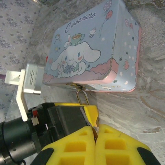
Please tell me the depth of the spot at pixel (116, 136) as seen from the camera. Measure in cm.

7.3 centimeters.

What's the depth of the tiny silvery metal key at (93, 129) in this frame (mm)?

85 millimeters.

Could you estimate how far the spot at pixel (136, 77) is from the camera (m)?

0.205 meters.

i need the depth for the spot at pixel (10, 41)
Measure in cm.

67.1 centimeters.

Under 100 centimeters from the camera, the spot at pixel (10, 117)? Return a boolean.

True

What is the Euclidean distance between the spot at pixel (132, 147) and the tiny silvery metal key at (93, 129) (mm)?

29 millimeters.

